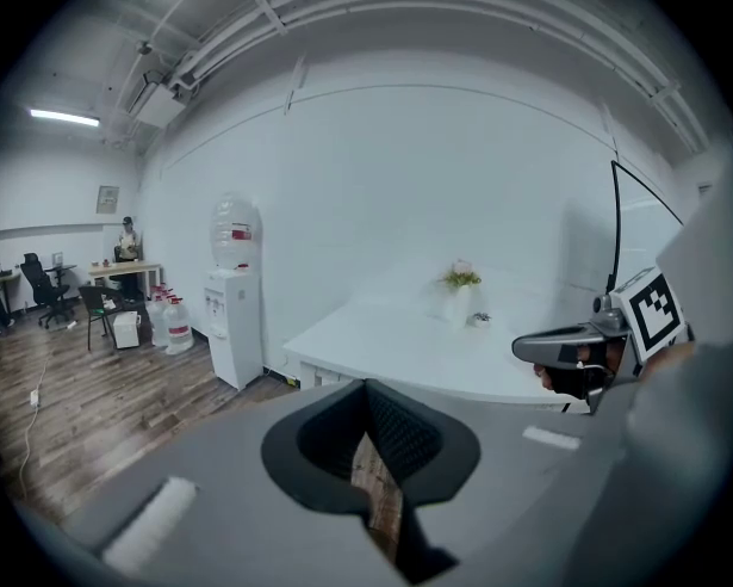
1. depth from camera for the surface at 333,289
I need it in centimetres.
Depth: 105.0cm.
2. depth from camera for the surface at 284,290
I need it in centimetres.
Depth: 114.1cm.
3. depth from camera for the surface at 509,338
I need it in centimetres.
Depth: 69.7cm.
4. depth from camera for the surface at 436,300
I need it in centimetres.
Depth: 91.6cm.
